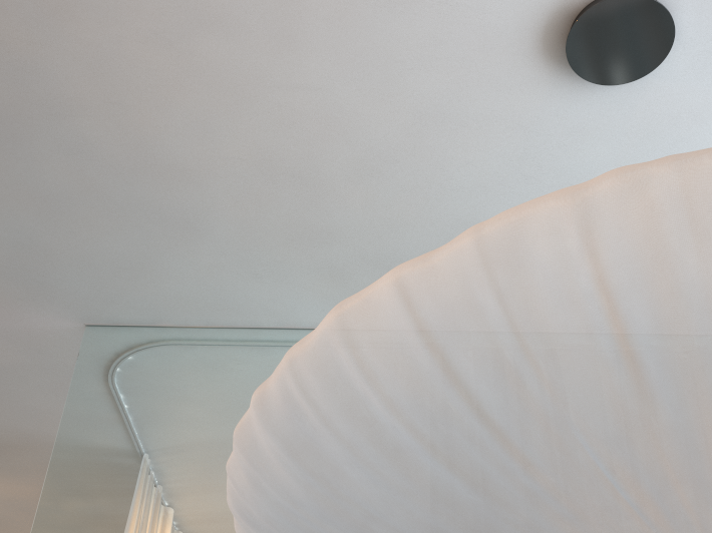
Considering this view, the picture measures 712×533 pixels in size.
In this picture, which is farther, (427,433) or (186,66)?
(186,66)

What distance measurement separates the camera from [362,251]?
2.60 meters

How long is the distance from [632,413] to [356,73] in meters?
1.47

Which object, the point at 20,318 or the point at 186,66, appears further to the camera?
the point at 20,318

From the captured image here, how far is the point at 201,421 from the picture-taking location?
2.68 m

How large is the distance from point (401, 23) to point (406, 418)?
4.34ft

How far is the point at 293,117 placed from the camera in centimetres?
223

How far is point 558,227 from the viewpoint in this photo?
0.77 metres

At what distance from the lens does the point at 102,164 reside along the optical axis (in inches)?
93.3

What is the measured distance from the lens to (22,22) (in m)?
2.04

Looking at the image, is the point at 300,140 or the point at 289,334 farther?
the point at 289,334

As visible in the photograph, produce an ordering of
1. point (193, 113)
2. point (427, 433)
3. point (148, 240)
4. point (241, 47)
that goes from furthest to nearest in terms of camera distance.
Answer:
point (148, 240) → point (193, 113) → point (241, 47) → point (427, 433)

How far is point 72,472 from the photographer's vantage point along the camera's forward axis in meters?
2.58

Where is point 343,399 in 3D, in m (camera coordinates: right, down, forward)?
(-0.01, 0.14, 0.92)

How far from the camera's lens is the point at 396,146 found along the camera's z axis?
2.29 meters

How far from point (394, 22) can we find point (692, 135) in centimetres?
82

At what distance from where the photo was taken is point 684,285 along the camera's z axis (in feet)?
2.41

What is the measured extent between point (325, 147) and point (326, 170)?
0.08m

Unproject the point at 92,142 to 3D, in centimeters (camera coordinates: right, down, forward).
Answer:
(-67, -32, 231)

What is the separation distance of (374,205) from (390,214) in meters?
0.06

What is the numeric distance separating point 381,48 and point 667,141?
777 millimetres

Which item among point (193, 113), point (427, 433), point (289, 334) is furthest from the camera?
point (289, 334)

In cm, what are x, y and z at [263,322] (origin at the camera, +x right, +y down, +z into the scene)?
(-30, 18, 288)
